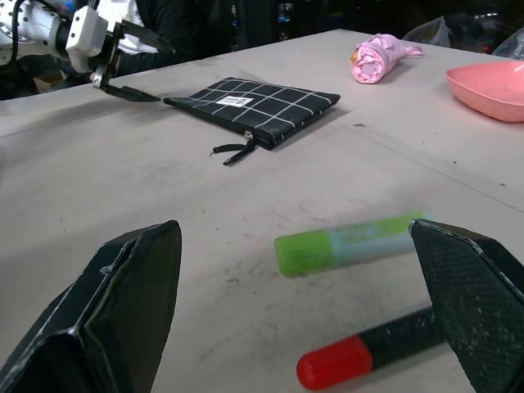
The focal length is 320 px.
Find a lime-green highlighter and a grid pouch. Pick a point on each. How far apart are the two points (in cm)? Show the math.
Lime-green highlighter: at (315, 251), depth ≈ 20.7 cm
Grid pouch: at (264, 112), depth ≈ 37.5 cm
Difference across the image ≈ 13.6 cm
Depth difference = 37.5 − 20.7 = 16.8 cm
Total distance = √(difference across the image² + depth difference²) = √(13.6² + 16.8²) = 21.6 cm
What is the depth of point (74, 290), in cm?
6.2
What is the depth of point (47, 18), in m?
0.40
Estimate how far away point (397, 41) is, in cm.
51.0
